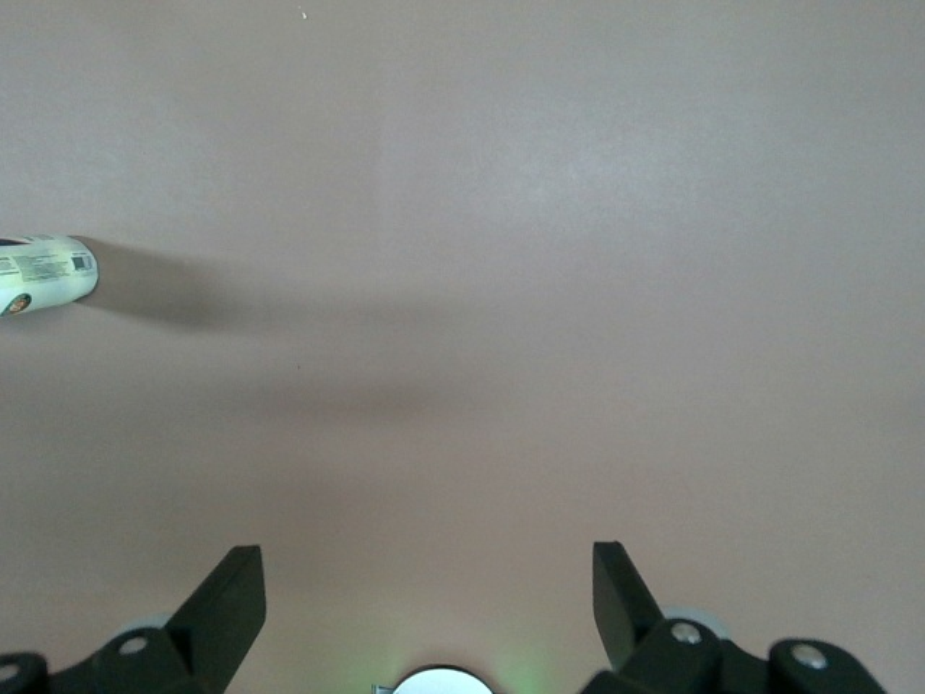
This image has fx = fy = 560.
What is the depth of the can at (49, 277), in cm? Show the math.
Actual size ≈ 7.3 cm
Edges: (49, 236), (49, 307)
Apparent size = 307 - 236 = 71 px
Depth = focal length · actual size / apparent size = 560 · 7.3 / 71 = 57.6 cm
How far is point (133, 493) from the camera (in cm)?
67.2
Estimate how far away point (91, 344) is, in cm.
63.5
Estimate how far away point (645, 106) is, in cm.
56.7
